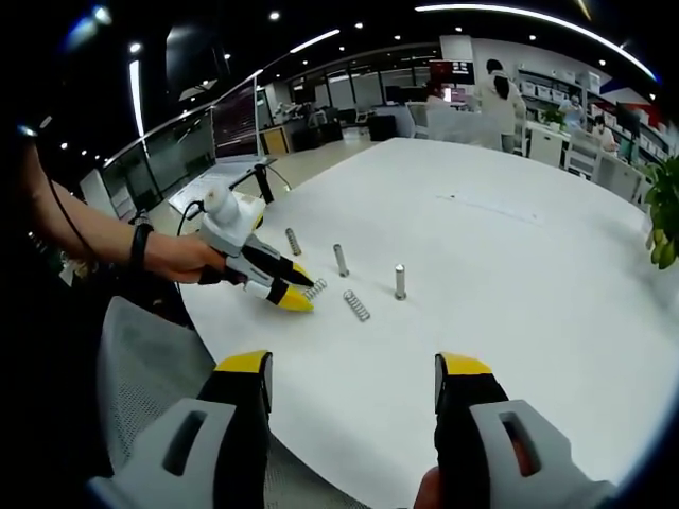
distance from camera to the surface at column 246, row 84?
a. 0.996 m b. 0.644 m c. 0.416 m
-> c
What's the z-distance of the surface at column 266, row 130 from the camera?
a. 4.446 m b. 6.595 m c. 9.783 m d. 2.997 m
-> a
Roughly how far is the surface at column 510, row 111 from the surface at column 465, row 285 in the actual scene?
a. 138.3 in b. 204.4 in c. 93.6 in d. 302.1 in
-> c
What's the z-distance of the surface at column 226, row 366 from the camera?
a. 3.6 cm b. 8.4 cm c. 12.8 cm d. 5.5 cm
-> b
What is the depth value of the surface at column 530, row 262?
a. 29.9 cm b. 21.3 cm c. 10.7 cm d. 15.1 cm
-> a
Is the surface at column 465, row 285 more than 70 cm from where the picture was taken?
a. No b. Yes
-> a
